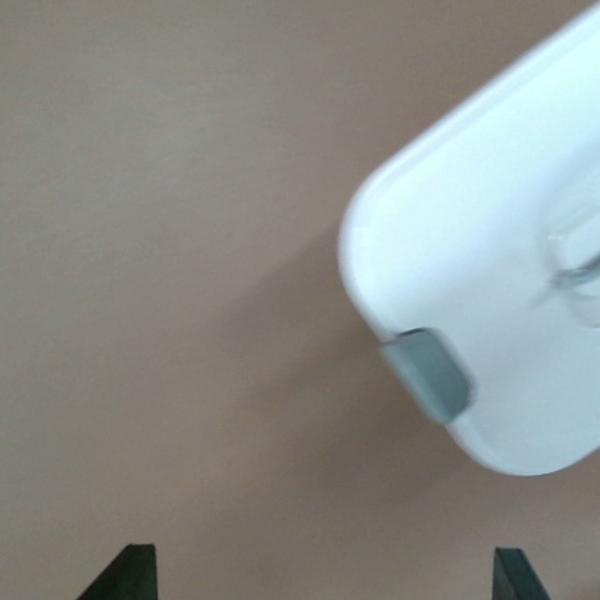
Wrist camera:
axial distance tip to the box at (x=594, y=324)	8.6 inches.
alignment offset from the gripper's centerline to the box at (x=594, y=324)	Right 6.4 inches, up 2.2 inches.
